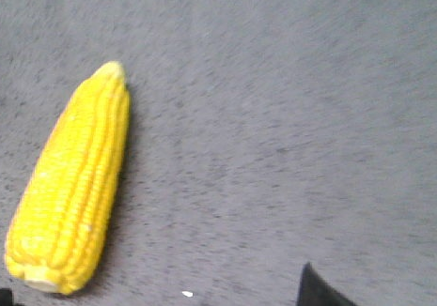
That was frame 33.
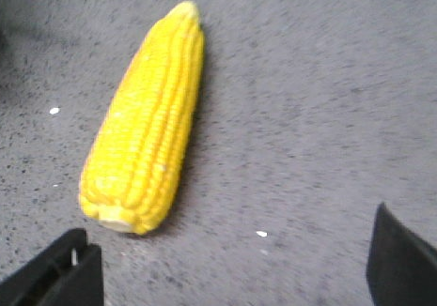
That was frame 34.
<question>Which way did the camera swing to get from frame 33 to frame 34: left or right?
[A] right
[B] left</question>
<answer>B</answer>
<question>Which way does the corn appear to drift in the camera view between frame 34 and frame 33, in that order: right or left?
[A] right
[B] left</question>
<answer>B</answer>
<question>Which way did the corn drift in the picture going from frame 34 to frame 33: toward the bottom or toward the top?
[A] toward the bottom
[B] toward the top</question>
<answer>A</answer>
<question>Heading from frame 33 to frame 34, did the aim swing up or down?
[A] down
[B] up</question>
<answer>A</answer>
